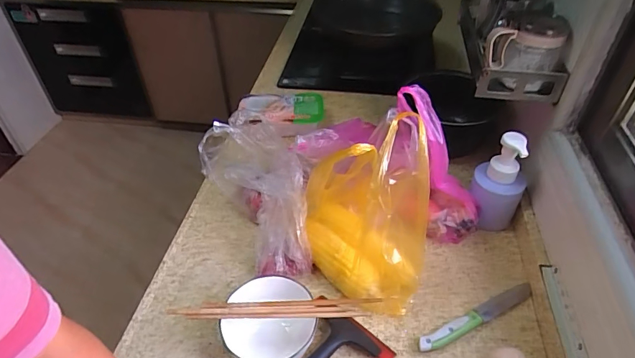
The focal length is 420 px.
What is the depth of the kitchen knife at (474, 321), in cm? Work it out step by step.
Edge pixels: (419, 348), (530, 287)
True size parallel to the image plane ≈ 18.2 cm
Size in pixels = sqrt((530 - 419)^2 + (348 - 287)^2) = 127 px
Distance from the camera = focal length * true size / size in pixels = 420 * 18.2 / 127 = 60.2 cm
